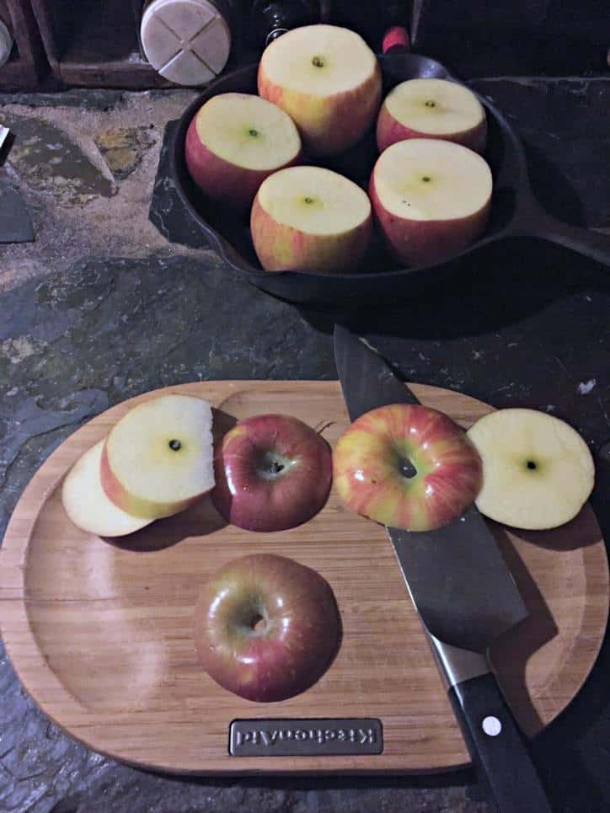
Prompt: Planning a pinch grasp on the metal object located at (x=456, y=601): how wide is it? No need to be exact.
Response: Around 5 cm

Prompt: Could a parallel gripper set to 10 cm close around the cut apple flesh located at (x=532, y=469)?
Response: Yes

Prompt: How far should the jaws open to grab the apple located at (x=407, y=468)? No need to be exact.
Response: Around 8 cm

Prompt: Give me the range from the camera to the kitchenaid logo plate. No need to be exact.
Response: Around 51 cm

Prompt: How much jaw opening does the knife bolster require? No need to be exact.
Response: Around 2 cm

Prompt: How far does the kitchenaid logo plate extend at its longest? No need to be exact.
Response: Around 7 cm

